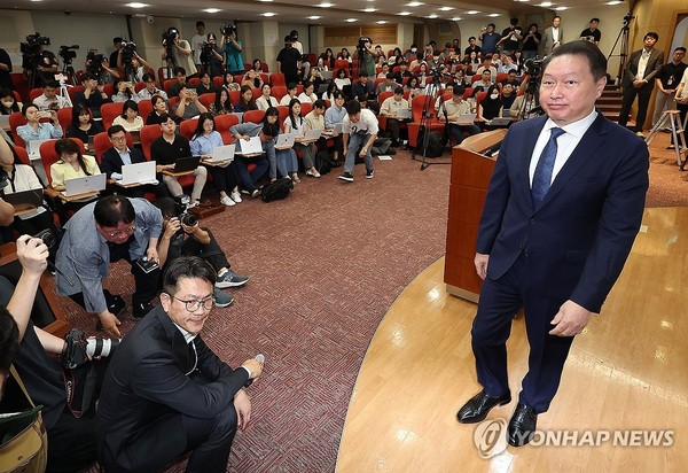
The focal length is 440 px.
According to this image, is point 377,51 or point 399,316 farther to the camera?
point 377,51

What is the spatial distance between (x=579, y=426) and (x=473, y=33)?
1702 centimetres

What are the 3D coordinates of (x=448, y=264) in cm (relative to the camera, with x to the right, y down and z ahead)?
(73, 20, 305)

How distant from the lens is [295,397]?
226 cm

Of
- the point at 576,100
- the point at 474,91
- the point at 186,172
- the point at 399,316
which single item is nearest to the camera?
the point at 576,100

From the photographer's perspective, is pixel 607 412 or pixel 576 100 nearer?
pixel 576 100

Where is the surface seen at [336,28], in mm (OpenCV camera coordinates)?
(-290, -8089, 17078)

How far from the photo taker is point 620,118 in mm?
7641

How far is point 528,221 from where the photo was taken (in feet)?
5.16

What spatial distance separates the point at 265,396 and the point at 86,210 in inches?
56.6

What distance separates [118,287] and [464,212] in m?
2.60

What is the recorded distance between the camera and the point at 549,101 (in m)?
1.42

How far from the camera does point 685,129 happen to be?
21.1 feet

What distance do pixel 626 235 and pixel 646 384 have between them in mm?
1364

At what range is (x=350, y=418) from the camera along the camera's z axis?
2.12 metres

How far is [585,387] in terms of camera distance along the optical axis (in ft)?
7.45

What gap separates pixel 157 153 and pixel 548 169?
13.4 feet

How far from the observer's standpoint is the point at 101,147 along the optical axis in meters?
4.46

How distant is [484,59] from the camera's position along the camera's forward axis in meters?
12.8

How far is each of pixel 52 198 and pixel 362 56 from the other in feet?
25.4

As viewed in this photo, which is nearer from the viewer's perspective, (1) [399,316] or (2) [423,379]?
(2) [423,379]

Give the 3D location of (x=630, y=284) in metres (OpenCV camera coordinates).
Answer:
(2.11, 0.35, 3.24)

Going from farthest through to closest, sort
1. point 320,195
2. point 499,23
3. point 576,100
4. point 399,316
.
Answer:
point 499,23 → point 320,195 → point 399,316 → point 576,100
